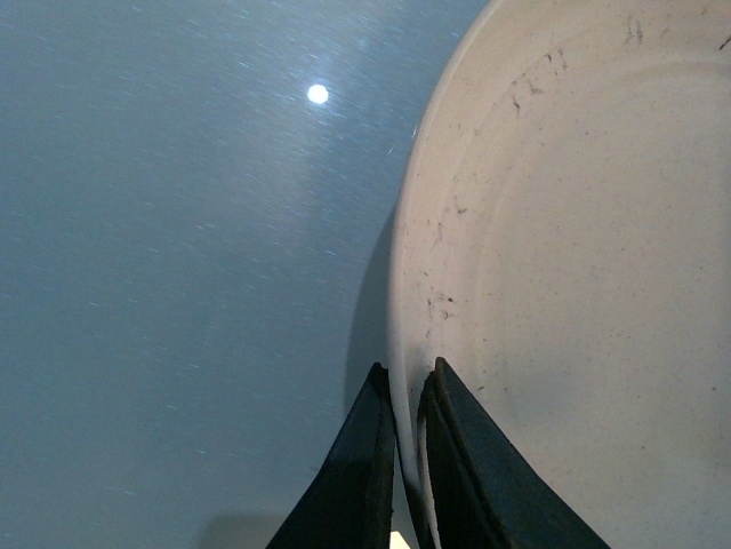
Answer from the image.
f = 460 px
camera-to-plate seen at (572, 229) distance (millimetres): 122
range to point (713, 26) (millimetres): 136
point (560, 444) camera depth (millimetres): 114
